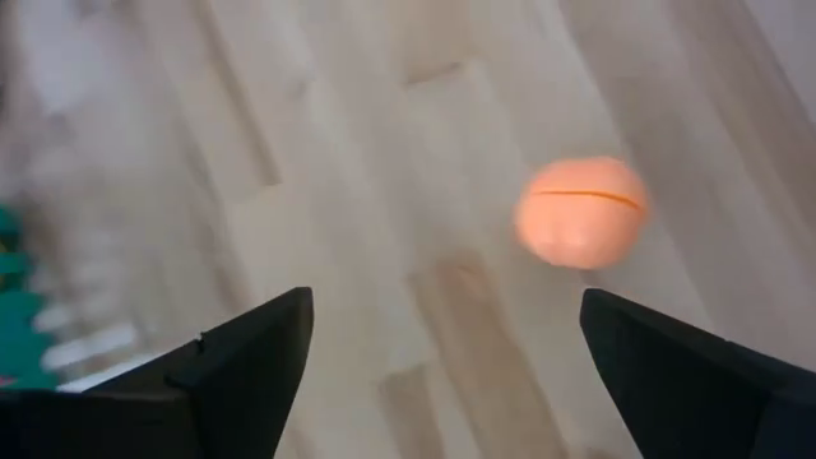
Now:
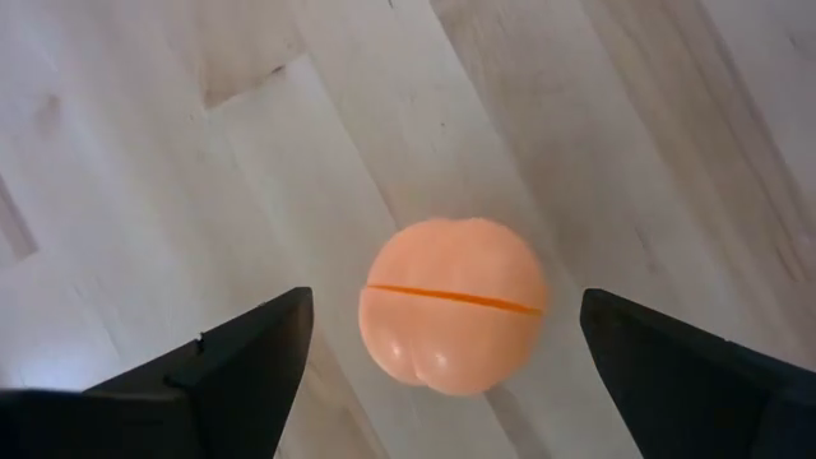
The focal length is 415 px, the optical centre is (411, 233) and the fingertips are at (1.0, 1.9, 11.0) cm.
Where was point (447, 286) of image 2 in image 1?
[586, 190]
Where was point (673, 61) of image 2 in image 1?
[735, 61]
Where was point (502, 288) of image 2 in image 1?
[622, 191]
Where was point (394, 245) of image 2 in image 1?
[543, 175]
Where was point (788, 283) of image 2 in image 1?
out of view
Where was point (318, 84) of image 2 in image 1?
[482, 77]
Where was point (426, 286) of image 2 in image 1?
[572, 191]
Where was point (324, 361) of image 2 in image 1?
[476, 265]
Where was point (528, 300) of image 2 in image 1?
[637, 200]
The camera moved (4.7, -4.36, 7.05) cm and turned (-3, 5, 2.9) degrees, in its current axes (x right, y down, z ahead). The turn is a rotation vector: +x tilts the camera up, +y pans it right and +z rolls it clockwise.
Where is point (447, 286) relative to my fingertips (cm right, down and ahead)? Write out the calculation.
Same point in image 1: (586, 190)
Lens distortion: small
With the camera's turn undone = (586, 190) rotated by (3, -5, -2.9) degrees = (543, 162)
Parallax in y = 162 - 286 = -124 px
Pixels from centre = 162 - 233 = -71 px
Depth = (focal length * move down - pixels from centre * move ahead) / parallax = (415 * (-4.36) - (-71) * 7.05) / (-124) = (-1809.4 - (-500.55)) / (-124) = -1308.85 / (-124) = 10.6 cm
Right of the camera = (x - centre x) * depth / focal length = (447 - 411) * 10.6 / 415 = 0.9 cm
Down from the camera = (y - centre y) * depth / focal length = (286 - 233) * 10.6 / 415 = 1.4 cm
From the fingertips = (right, down, depth) - fingertips = (0.9, 1.4, 10.6) - (1.0, 1.9, 11.0) = (-0.1, -0.5, -0.4) cm
Would closing now pinch that exact spot? yes
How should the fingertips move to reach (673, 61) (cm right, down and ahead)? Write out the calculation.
Same point in image 1: (735, 61)
Lens distortion: small, but the shift is too small to rely on once the turn is undone
Depth by eye ~ 13.2 cm
Right of the camera ~ 8.5 cm
Down from the camera ~ -5.5 cm
From the fingertips = (right, down, depth) - fingertips = (8.5, -5.5, 13.2) - (1.0, 1.9, 11.0) = (7.5, -7.4, 2.2) cm
Would closing now pinch that exact spot? no
